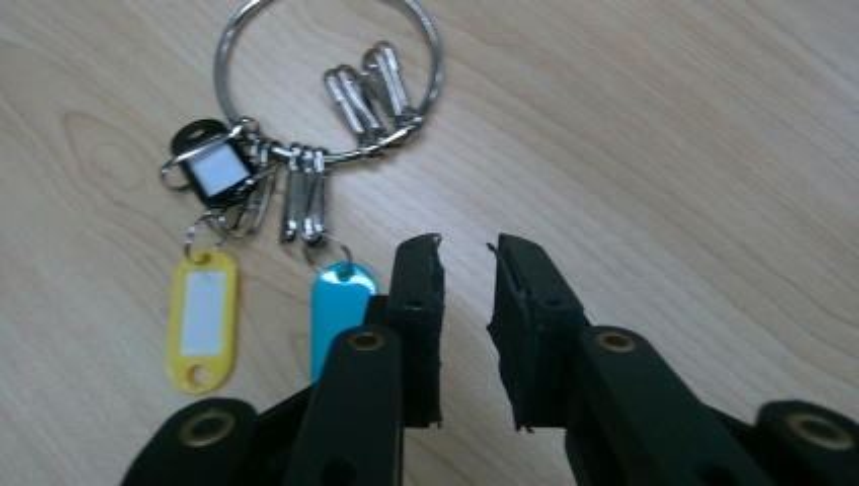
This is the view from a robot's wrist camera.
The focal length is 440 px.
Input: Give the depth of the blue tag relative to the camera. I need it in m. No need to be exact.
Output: ~0.15 meters
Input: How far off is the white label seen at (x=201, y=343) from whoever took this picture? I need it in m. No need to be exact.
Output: ~0.14 meters
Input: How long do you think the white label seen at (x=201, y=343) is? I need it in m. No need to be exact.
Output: ~0.03 meters
